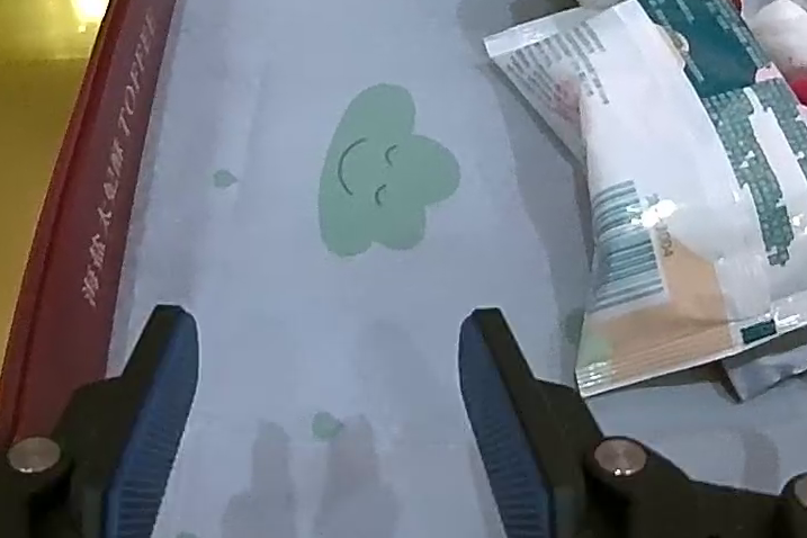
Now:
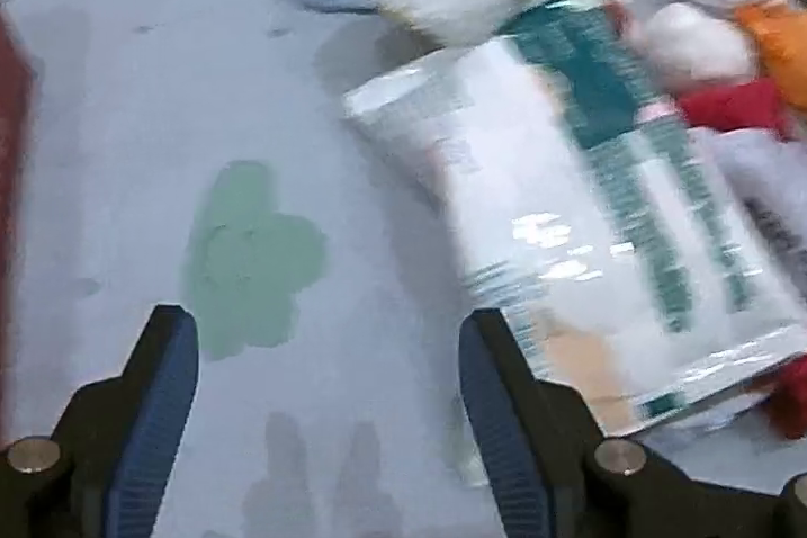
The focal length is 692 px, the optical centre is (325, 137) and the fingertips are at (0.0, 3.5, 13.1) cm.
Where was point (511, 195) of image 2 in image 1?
[637, 129]
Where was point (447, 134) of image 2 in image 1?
[581, 72]
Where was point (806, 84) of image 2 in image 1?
out of view
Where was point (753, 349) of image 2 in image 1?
out of view
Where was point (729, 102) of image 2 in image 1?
out of view
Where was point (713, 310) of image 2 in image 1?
out of view
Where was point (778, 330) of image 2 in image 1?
out of view
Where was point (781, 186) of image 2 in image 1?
out of view
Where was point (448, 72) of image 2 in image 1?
[583, 24]
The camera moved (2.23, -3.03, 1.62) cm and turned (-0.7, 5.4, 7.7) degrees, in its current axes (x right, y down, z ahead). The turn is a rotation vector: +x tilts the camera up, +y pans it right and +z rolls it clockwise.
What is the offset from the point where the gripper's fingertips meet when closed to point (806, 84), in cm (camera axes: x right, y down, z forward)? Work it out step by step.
Match in image 1: out of view, so can't triangulate
Depth by eye ≈ 20.5 cm
Right of the camera ≈ 17.4 cm
Down from the camera ≈ -1.9 cm
Offset = (right, down, depth) - fingertips = (17.4, -1.9, 20.5) - (0.0, 3.5, 13.1) = (17.4, -5.4, 7.4) cm
Between the fingers? no
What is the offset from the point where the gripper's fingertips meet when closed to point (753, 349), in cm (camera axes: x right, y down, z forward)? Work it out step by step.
Match in image 1: out of view, so can't triangulate
Depth by eye ≈ 13.8 cm
Right of the camera ≈ 10.3 cm
Down from the camera ≈ 5.1 cm
Offset = (right, down, depth) - fingertips = (10.3, 5.1, 13.8) - (0.0, 3.5, 13.1) = (10.3, 1.6, 0.7) cm
Between the fingers? no
